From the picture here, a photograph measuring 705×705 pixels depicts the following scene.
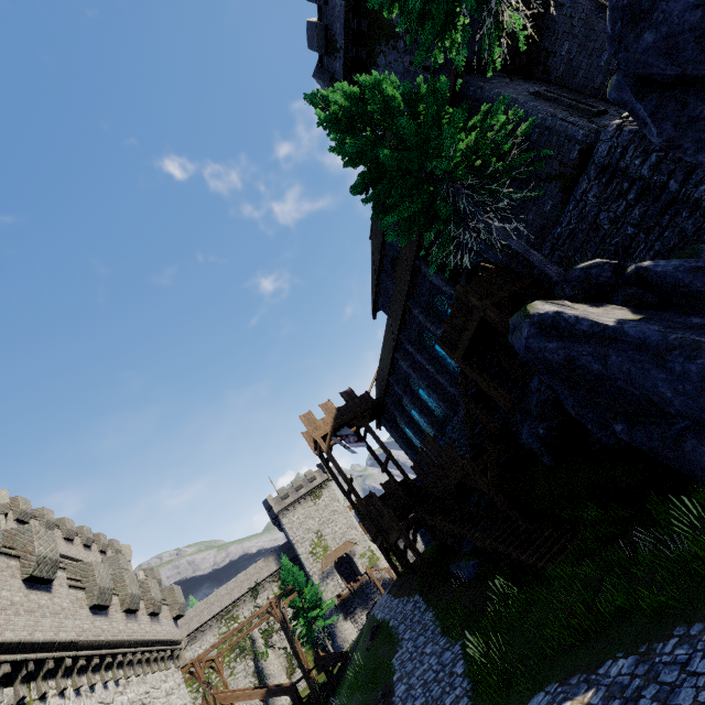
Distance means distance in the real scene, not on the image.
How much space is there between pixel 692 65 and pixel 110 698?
26.0 m

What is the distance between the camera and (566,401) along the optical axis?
12875 millimetres

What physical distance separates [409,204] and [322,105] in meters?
7.22

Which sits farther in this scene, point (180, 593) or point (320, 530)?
point (320, 530)

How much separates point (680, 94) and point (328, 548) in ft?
191

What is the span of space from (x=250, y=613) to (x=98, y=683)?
4362 centimetres

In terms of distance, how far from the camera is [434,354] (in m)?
21.9

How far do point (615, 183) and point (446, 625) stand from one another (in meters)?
16.3

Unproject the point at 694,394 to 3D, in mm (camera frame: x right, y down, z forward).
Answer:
(6485, 804, 6684)

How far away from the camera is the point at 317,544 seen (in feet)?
174

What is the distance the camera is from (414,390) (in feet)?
85.1

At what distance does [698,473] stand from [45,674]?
62.8 ft

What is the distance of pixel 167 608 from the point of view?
22500 mm

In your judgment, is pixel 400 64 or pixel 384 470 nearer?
pixel 400 64

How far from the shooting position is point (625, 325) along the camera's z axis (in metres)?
7.37

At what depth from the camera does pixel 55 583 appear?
13297 mm

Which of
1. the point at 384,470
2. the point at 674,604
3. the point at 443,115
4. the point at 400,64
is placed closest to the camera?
the point at 674,604

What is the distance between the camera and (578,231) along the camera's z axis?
11523 mm

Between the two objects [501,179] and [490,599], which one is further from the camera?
[490,599]

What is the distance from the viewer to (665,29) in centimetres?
656

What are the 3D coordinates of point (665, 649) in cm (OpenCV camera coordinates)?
(513, 486, 577)

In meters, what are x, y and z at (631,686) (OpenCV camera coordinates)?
(4.46, 5.34, 5.63)

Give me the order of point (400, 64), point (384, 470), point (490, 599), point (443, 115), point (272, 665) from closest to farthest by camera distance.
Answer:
point (443, 115), point (490, 599), point (400, 64), point (384, 470), point (272, 665)
